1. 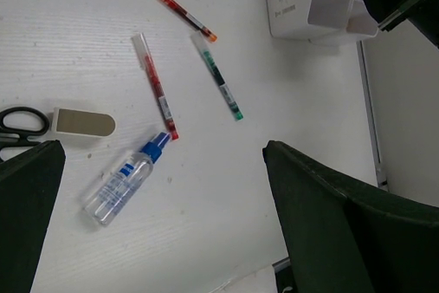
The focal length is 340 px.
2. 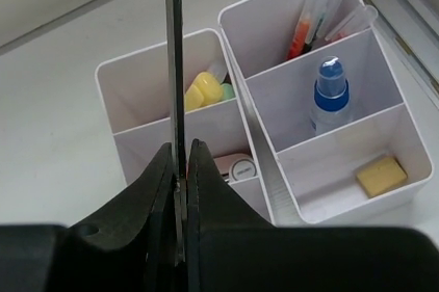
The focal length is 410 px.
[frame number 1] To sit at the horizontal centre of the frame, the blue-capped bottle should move right.
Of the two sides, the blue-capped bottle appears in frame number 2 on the right.
